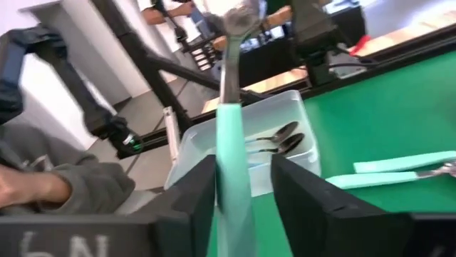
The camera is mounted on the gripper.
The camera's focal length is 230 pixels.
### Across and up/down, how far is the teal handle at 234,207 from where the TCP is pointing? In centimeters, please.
Left: 0.8 cm, then down: 0.7 cm

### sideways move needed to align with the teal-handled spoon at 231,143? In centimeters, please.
Left: 0.8 cm

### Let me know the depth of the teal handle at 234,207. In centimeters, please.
About 9.2 cm

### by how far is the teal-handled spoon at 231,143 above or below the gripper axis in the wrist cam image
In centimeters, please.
Up: 1.4 cm

